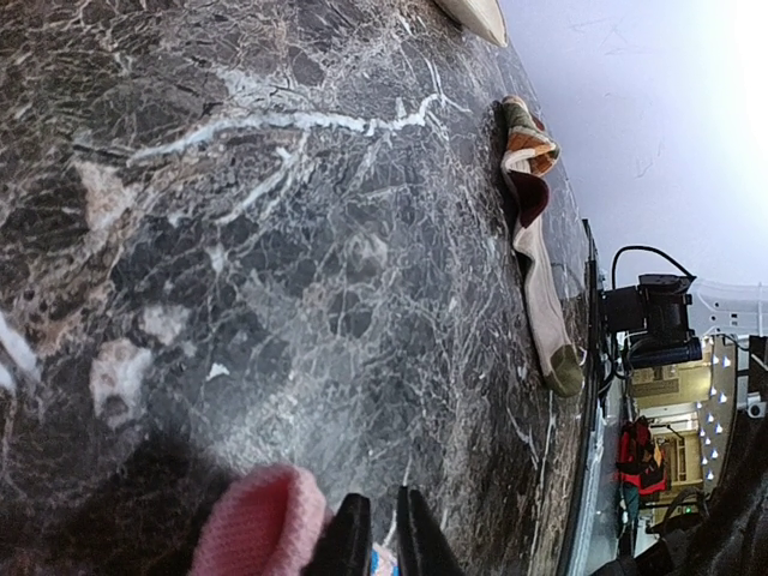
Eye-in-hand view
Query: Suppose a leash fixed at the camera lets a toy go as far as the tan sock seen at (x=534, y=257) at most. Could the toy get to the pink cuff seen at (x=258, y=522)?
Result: yes
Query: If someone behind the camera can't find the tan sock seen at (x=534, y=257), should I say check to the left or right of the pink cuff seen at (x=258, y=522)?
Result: right
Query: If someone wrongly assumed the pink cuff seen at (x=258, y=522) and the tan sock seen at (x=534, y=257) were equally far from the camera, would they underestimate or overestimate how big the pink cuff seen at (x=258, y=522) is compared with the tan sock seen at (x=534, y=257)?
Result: overestimate
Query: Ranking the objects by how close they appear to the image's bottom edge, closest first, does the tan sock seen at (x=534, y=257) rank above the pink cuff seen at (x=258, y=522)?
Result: no
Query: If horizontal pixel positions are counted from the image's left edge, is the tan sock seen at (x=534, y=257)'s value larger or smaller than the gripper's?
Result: larger
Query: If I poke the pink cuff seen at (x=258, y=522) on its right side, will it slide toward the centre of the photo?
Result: no
